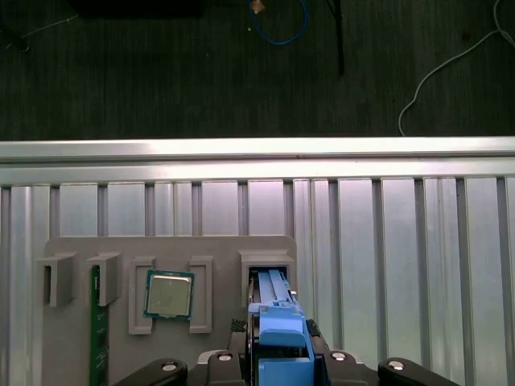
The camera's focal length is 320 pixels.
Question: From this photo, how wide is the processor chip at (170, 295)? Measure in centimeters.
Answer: 3.6 centimeters

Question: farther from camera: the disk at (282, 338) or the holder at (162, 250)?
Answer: the holder

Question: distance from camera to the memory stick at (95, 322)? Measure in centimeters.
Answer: 23.6 centimeters

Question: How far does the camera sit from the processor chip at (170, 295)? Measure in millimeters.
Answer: 248 millimeters

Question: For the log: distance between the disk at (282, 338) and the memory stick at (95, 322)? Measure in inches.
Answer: 7.1 inches

